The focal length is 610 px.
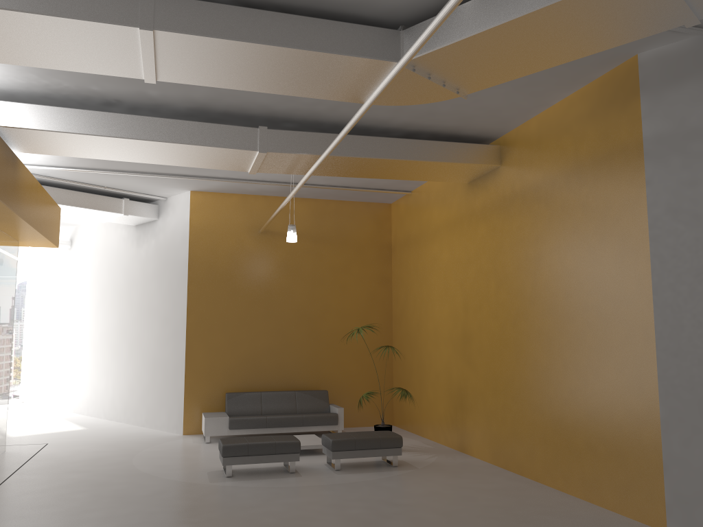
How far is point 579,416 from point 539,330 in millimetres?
1171

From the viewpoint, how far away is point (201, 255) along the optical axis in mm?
11416

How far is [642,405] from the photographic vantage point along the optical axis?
5771mm

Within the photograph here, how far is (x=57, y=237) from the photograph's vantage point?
10.3 meters

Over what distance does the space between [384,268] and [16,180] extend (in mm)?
6936

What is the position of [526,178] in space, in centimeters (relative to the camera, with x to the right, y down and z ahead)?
(224, -109, 781)

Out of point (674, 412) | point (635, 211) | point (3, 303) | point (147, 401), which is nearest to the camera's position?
point (674, 412)

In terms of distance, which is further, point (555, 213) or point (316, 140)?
point (316, 140)

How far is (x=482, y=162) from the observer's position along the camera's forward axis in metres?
8.34

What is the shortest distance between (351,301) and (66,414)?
7.27 m

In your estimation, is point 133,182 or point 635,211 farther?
point 133,182

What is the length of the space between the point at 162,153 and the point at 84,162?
278 cm

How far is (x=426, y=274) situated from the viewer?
424 inches

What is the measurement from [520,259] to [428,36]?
14.4 ft

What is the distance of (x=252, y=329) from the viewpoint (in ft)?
37.8

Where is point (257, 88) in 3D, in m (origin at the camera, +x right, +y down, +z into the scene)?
(-0.90, -1.68, 5.81)

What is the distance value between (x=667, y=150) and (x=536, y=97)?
5.93 ft

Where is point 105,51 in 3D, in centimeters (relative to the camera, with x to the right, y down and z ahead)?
(-204, -177, 506)

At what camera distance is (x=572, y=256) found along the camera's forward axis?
22.4 ft

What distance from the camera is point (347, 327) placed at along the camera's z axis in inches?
475

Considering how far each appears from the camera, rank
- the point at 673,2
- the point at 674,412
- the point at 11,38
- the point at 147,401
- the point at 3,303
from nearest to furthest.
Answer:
the point at 673,2 < the point at 11,38 < the point at 674,412 < the point at 3,303 < the point at 147,401

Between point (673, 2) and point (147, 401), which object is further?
point (147, 401)

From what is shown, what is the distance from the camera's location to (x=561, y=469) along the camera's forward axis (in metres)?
6.92
